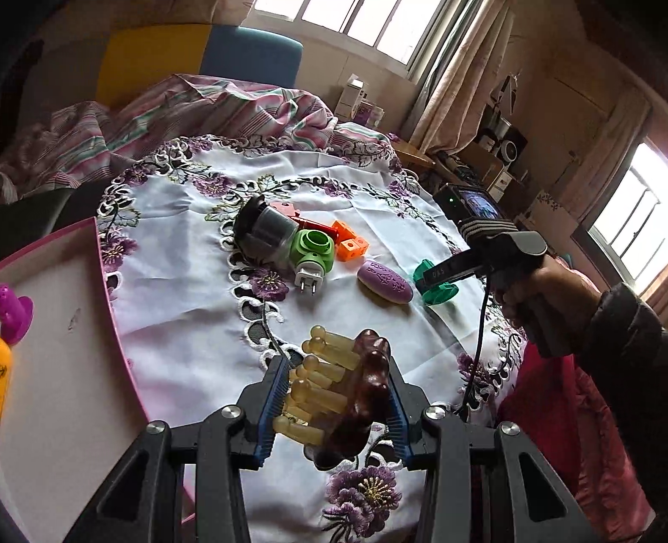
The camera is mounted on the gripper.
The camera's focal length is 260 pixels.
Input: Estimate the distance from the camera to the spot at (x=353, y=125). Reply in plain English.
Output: In camera coordinates, the spot at (x=353, y=125) has a depth of 0.64 metres.
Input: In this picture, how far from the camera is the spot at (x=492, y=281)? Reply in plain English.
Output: The distance between the lens and the spot at (x=492, y=281) is 0.24 metres.
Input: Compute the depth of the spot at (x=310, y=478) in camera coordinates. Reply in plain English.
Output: The photo places the spot at (x=310, y=478) at a depth of 0.14 metres.
